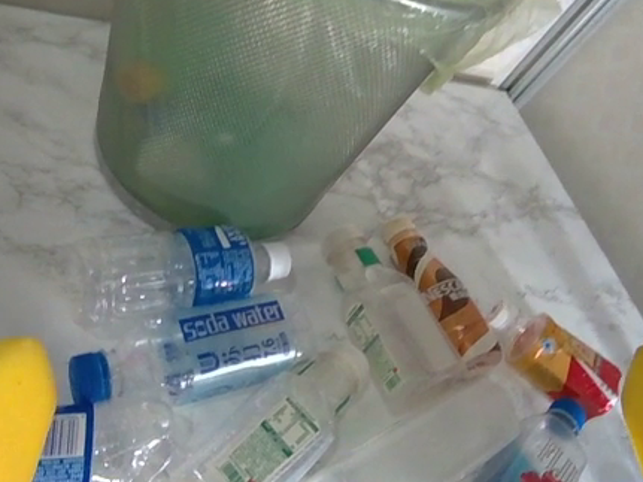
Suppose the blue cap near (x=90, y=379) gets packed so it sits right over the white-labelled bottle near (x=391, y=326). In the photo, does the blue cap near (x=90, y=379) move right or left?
right
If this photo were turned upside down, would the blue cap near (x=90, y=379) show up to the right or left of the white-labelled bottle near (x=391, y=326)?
right
